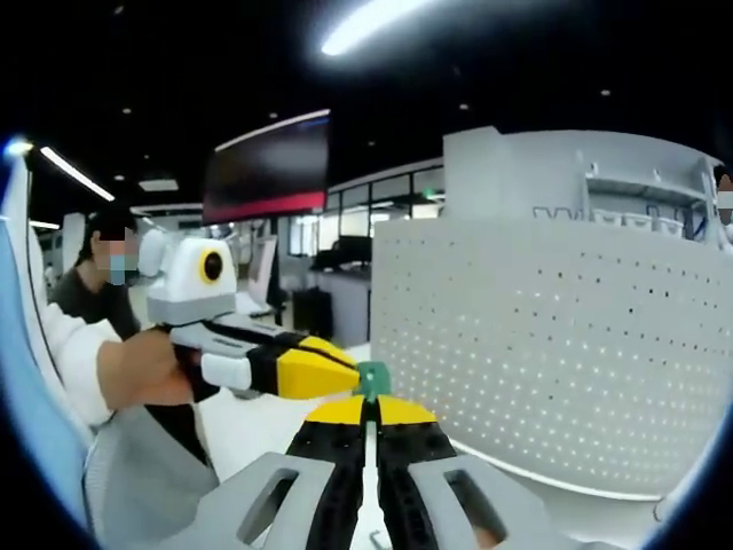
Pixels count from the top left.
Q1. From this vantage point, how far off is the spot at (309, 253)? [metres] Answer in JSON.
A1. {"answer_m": 5.2}

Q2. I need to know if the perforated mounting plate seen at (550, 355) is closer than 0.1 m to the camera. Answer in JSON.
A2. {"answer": false}

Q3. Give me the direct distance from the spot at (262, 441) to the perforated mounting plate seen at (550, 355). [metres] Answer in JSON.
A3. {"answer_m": 0.5}

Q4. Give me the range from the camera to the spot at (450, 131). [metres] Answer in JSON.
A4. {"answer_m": 2.6}

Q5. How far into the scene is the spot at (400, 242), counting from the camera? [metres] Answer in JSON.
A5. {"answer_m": 0.4}

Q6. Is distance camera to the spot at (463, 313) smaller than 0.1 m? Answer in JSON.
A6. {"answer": false}

